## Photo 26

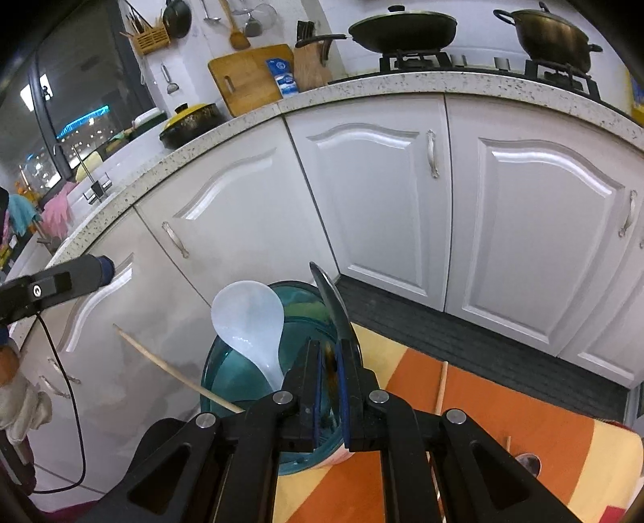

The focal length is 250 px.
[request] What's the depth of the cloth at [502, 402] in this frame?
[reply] 0.180 m
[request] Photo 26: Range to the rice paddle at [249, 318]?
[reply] 0.170 m
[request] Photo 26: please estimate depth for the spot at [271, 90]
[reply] 0.728 m
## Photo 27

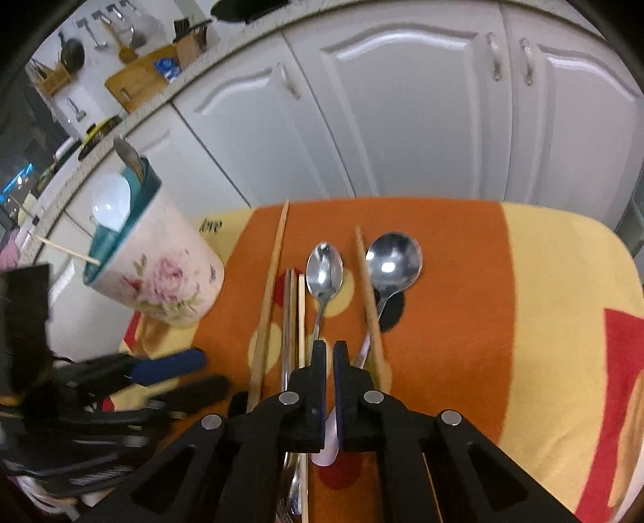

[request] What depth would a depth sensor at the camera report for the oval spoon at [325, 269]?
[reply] 0.180 m
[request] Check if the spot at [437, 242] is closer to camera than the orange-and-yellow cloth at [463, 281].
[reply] No
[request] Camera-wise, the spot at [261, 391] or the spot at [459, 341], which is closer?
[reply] The spot at [459, 341]
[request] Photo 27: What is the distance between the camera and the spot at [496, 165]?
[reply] 0.431 m
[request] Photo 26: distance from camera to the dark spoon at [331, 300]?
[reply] 0.139 m
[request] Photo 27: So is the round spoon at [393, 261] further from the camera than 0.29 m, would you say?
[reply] No
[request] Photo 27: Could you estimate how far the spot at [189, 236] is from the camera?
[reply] 0.192 m
